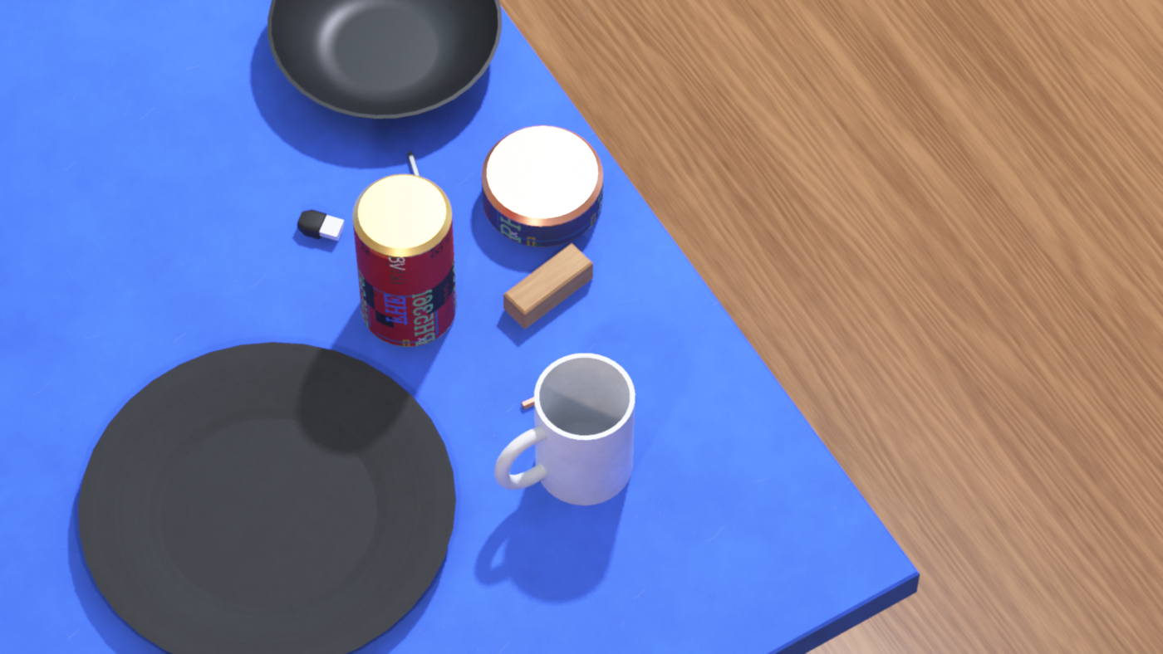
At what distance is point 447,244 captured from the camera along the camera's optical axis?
239.6 centimetres

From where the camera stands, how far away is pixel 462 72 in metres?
2.58

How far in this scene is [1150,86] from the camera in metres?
3.44

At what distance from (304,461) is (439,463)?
0.09 metres

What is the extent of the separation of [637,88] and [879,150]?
0.24m

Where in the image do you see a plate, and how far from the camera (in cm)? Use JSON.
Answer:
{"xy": [267, 504], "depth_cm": 240.7}

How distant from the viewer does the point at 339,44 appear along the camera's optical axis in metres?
2.61

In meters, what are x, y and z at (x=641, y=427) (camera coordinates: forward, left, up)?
(2.443, -0.041, -0.068)

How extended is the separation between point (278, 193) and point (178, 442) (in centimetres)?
21.5

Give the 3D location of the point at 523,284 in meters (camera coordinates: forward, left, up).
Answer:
(2.477, 0.040, 0.029)

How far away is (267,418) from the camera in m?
2.44

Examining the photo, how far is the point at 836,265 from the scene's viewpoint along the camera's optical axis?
10.923 feet

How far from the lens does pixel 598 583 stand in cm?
238.0

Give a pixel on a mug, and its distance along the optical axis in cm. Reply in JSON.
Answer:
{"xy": [577, 431], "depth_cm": 243.7}

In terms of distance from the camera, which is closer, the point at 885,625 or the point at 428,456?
the point at 428,456

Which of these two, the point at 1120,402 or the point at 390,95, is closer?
the point at 390,95

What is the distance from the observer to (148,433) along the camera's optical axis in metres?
2.43

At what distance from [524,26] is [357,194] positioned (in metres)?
0.96

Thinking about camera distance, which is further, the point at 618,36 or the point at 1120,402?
the point at 618,36
